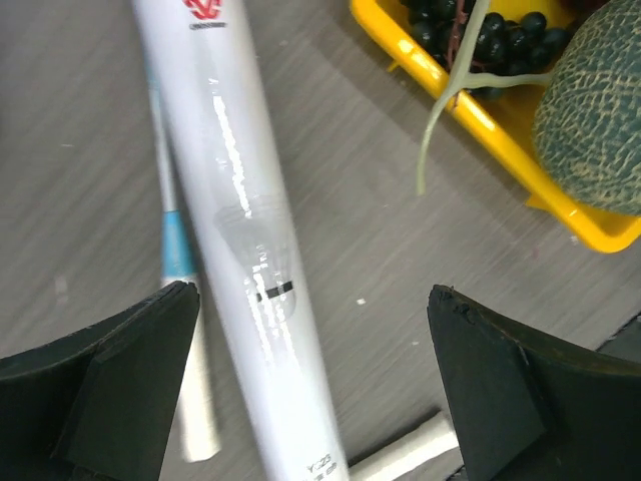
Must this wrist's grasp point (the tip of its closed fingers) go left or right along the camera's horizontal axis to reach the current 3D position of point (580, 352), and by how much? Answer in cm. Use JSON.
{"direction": "right", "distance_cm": 5.8}

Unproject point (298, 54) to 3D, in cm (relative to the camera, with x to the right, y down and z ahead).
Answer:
(-1.6, -13.5, 28.0)

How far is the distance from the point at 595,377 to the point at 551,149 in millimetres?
191

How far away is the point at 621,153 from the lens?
185 mm

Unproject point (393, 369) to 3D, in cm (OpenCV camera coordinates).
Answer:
(6.2, 11.0, 34.3)

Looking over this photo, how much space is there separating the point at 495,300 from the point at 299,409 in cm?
18.6

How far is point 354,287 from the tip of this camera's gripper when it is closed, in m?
0.18

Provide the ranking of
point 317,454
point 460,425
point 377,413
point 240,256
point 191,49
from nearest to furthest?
1. point 460,425
2. point 191,49
3. point 240,256
4. point 317,454
5. point 377,413

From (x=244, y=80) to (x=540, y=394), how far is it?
21.1 cm

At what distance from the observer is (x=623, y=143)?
0.18 meters

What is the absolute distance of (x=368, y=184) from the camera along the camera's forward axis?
30.5 centimetres

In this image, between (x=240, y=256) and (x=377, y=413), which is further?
(x=377, y=413)

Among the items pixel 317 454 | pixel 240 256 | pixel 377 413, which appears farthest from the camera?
pixel 377 413

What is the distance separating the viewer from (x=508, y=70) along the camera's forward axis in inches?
10.35

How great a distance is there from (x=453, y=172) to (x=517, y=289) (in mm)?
117

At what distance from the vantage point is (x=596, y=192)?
20.7cm

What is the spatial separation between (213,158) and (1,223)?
0.620ft

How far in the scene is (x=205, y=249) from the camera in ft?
0.84

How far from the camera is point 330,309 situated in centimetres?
32.6

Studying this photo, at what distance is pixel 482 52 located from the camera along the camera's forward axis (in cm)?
25.4

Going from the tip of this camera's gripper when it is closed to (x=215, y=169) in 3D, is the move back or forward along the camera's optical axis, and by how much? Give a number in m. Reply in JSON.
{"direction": "forward", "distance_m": 0.088}

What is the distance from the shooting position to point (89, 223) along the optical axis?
29.7cm

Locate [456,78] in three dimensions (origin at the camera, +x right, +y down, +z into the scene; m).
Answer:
(0.076, -0.092, 0.220)

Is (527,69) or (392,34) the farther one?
(527,69)

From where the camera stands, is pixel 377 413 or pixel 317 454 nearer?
pixel 317 454

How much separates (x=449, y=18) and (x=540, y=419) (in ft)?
0.81

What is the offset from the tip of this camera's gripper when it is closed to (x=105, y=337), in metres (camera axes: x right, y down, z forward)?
(-0.047, 0.004, -0.059)
